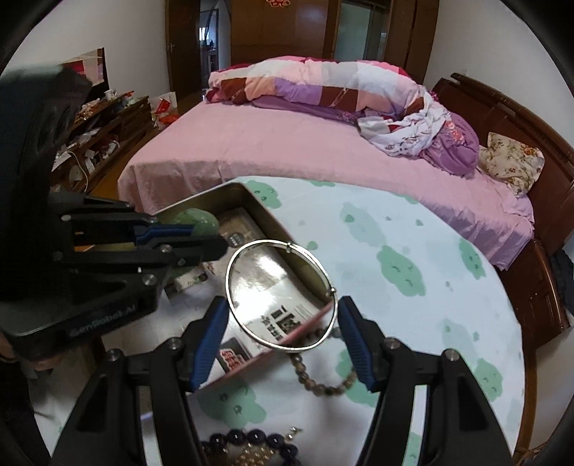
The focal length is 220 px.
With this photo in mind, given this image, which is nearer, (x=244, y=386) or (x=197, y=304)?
(x=244, y=386)

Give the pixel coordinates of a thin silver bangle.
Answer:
(251,247)

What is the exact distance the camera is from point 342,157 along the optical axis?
631 millimetres

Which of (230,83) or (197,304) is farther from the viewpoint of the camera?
(230,83)

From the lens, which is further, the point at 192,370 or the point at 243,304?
the point at 243,304

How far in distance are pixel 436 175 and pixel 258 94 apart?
0.84 meters

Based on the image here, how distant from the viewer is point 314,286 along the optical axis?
7.14 inches

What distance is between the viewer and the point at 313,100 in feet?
2.58

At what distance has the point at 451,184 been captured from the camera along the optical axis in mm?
639

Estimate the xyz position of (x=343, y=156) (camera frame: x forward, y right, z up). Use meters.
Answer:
(0.631, 0.200, 0.277)

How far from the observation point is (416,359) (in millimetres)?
64

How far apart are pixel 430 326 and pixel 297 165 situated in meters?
0.52

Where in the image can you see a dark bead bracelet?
(251, 439)

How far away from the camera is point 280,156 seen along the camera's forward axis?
0.60 m

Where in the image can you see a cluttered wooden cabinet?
(100, 143)

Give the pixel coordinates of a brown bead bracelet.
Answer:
(323, 387)

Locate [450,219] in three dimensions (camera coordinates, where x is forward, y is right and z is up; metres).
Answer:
(0.585, 0.586, 0.087)

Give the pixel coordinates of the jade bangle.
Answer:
[196, 217]

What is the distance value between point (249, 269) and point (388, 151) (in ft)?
2.43

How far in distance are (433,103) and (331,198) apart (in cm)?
97.3

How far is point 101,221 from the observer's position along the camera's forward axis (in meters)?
0.10

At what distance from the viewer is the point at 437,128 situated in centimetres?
64.2
